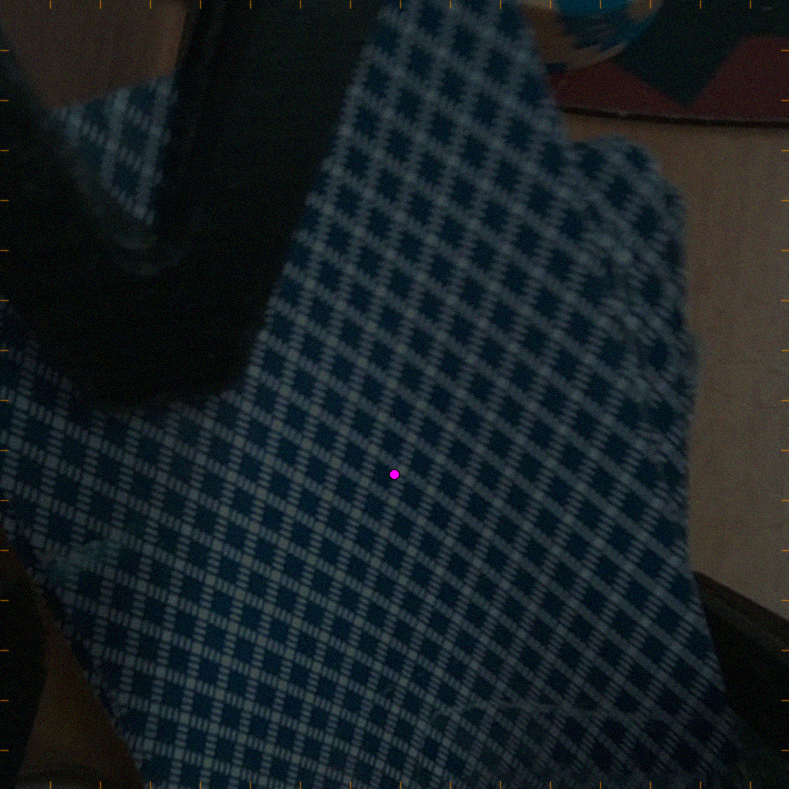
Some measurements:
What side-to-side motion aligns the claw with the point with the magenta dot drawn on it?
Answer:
right by 0.005 metres
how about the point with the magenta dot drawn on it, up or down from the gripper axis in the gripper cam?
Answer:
up
